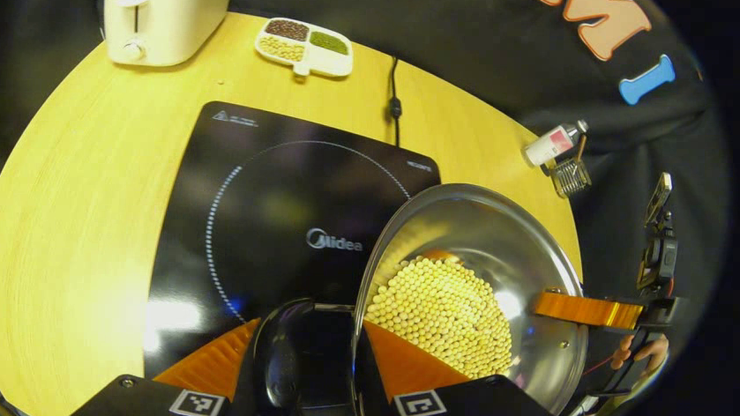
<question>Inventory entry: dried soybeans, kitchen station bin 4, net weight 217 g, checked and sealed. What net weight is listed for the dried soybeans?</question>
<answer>217 g</answer>
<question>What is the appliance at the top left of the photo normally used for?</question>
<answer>Toasting bread</answer>
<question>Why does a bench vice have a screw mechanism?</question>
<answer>The screw turns a small effort on the handle into a strong clamping force that holds the work still.</answer>
<question>Is the surface at (x=333, y=154) less than 20 centimetres out from the lens?</question>
<answer>no</answer>
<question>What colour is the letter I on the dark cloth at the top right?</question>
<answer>Blue</answer>
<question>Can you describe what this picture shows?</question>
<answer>A robot's wrist or gripper camera looks down on a light wooden table with a black cooktop, a metal pot holding pale yellow beans, a toaster and a small divided dish.</answer>
<question>How far does the camera sit from the black induction cooktop at pixel (x=274, y=207)? [centimetres] Number only.</question>
<answer>20</answer>
<question>In this picture, how far from the camera is the steel pot at pixel (x=522, y=252)? [centimetres] Number only.</question>
<answer>25</answer>
